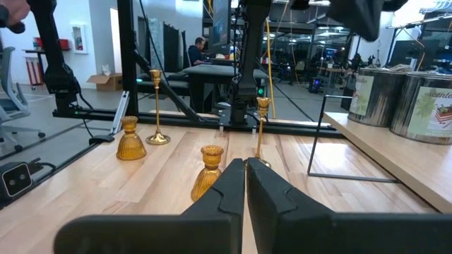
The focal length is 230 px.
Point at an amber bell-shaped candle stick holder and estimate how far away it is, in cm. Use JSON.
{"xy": [131, 147], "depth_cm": 53.2}
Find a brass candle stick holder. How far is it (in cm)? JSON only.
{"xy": [263, 101], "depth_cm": 47.5}
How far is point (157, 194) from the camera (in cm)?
40.9
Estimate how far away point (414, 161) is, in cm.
25.5
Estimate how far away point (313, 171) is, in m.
0.530
